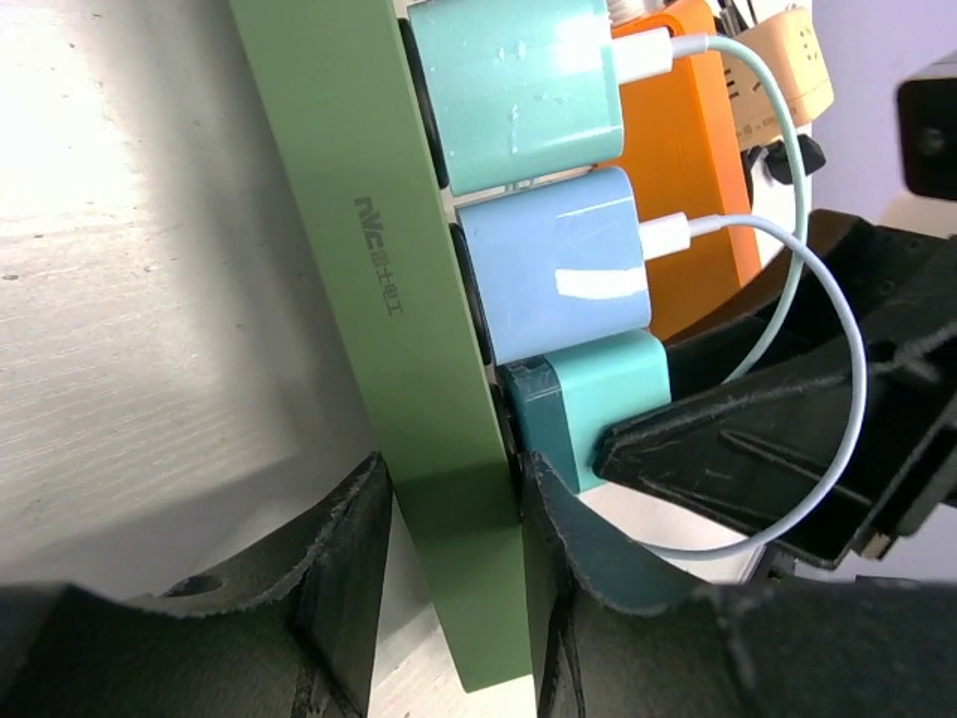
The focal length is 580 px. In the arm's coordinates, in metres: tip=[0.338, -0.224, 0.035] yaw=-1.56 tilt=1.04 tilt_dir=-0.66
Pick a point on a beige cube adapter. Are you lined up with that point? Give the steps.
Beige cube adapter: at (785, 44)
Spot straight below the gripper: (456, 460)
Error right in the image ≈ 0.217 m
Error up in the image ≈ 0.168 m
Image right, in the arm's axes = (cos(yaw), sin(yaw)) = (cos(-1.56), sin(-1.56)) = (0.011, -1.000)
Image up, in the arm's axes = (-sin(yaw), cos(yaw)) = (1.000, 0.011)
Move = error right * image right + error up * image up = 0.217 * (0.011, -1.000) + 0.168 * (1.000, 0.011) = (0.170, -0.215) m
New position = tip + move = (0.338, -0.224) + (0.170, -0.215) = (0.508, -0.439) m
Distance to move = sqrt(0.170^2 + (-0.215)^2) = 0.274 m
Lined up (within 0.02 m)? 0.274 >= 0.02, so no
